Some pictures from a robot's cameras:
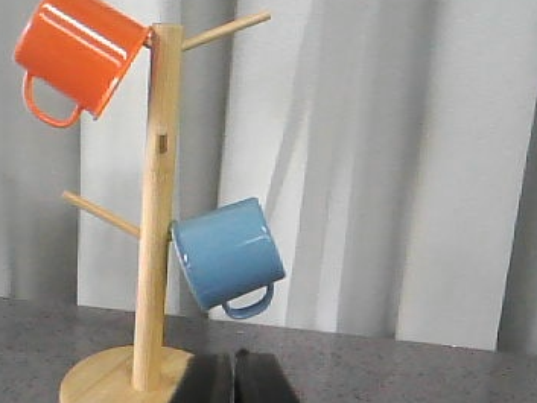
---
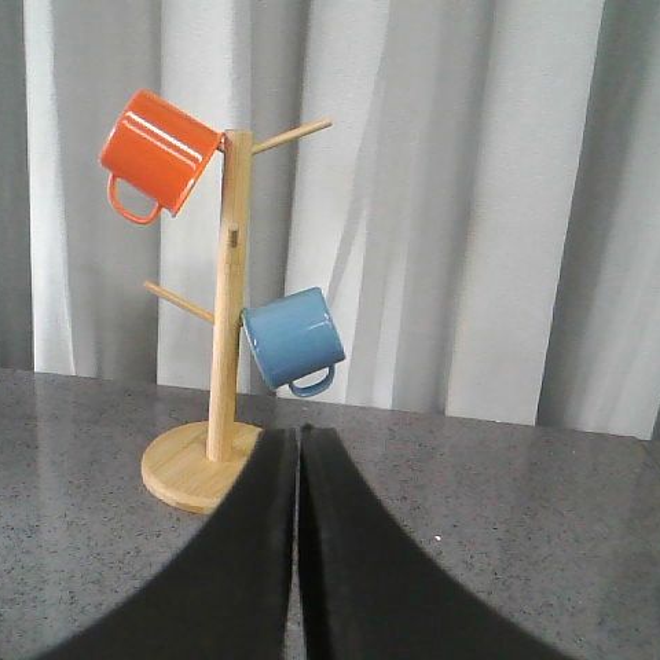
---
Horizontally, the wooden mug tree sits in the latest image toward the left.
